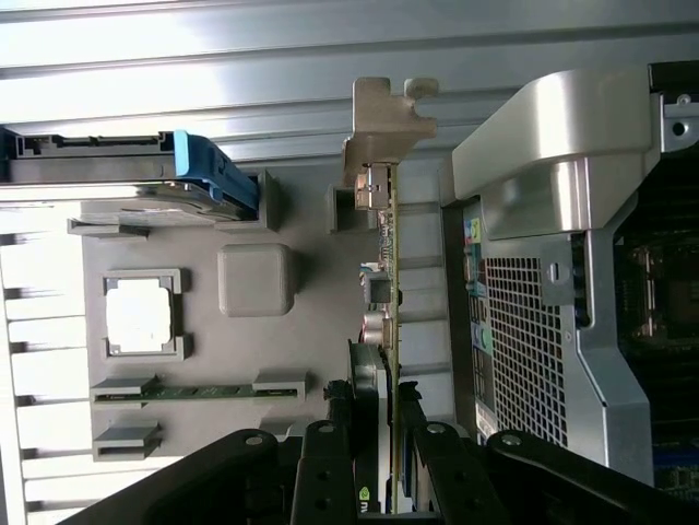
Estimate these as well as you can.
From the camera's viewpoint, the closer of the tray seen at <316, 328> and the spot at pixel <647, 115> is the spot at pixel <647, 115>.
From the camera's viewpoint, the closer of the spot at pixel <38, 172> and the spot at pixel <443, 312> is the spot at pixel <38, 172>.
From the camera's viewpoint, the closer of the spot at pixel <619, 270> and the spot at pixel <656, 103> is the spot at pixel <656, 103>.
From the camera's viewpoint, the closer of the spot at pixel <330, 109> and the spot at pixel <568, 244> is the spot at pixel <568, 244>.
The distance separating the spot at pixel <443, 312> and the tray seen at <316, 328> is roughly 9cm.
